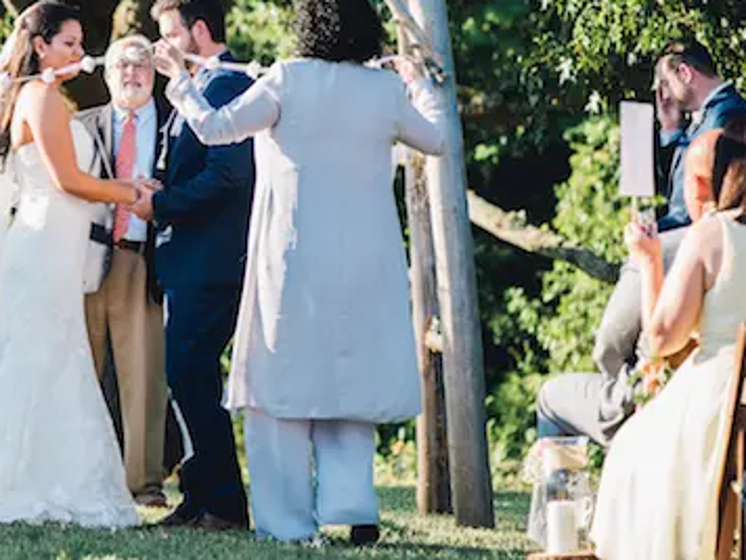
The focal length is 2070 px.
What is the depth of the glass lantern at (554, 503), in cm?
649.2
